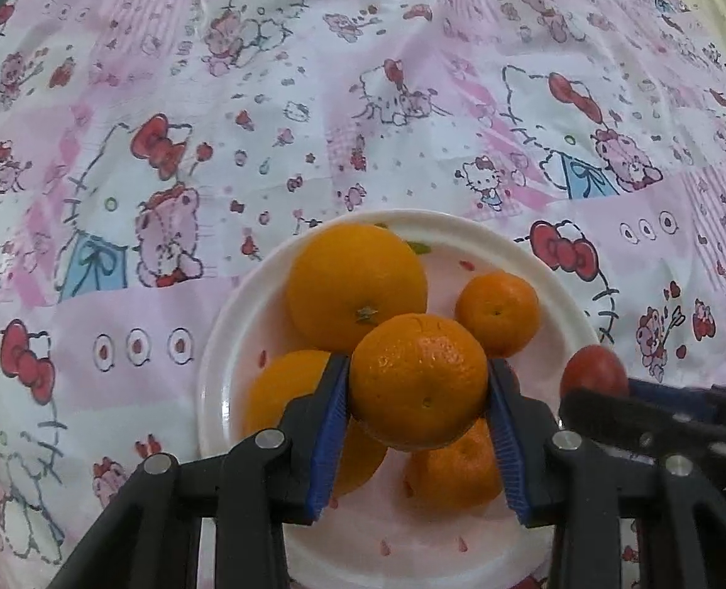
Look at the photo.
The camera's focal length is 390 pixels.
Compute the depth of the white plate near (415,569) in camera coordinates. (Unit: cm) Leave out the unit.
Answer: 14.2
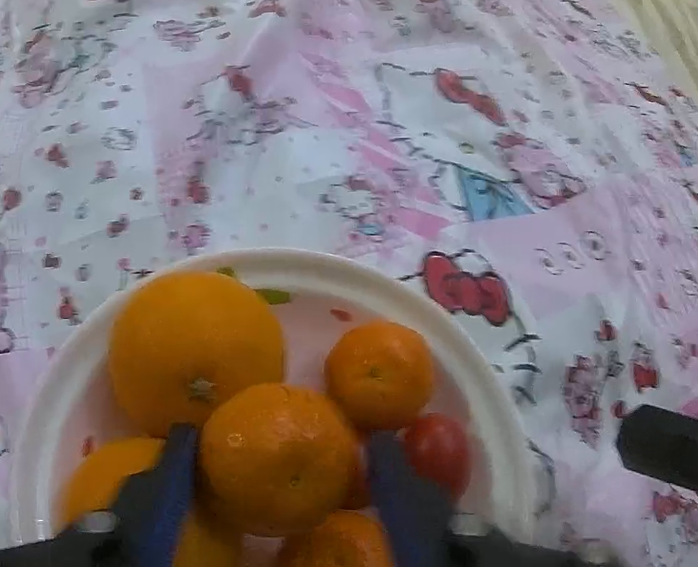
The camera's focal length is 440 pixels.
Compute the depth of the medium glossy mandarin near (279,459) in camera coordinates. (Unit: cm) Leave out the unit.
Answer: 9.5
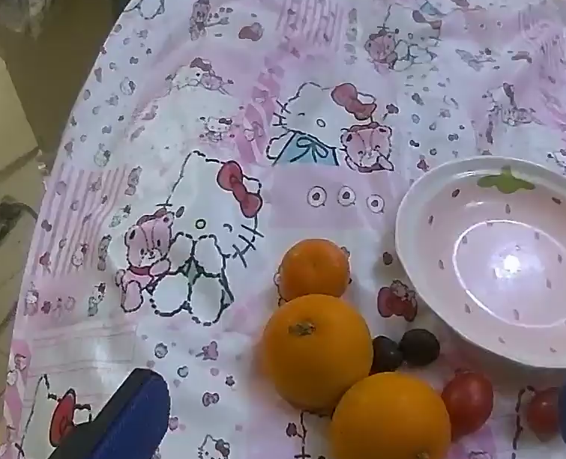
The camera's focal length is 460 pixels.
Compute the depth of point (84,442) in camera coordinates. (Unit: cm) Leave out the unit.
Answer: 7.8
